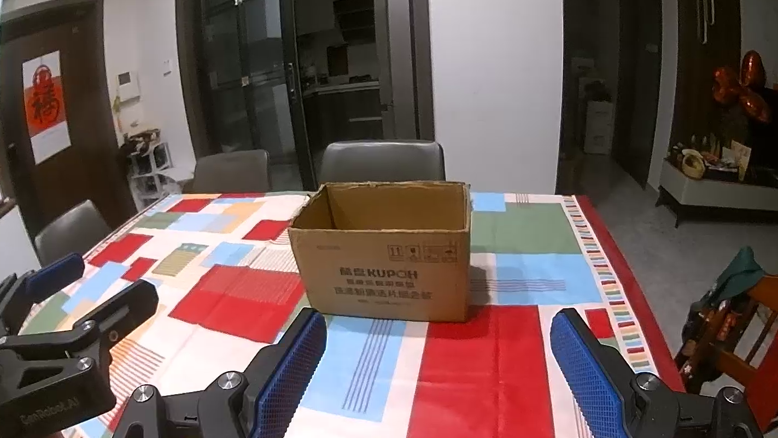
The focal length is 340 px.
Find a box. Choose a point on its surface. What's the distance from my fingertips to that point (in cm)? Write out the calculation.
Where the fingertips would meet: pixel (441, 309), depth ≈ 12.9 cm
Box: pixel (384, 273), depth ≈ 42.0 cm
Forward = object depth - fingertip depth = 42.0 - 12.9 = 29.1 cm
Right of the fingertips ≈ -7.0 cm
Down from the fingertips ≈ 3.5 cm
Distance = sqrt(forward^2 + right^2 + down^2) = sqrt(29.1^2 + (-7.0)^2 + 3.5^2) = 30.1 cm
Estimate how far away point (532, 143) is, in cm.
152.8
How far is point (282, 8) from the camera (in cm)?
139.4
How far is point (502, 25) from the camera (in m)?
1.285
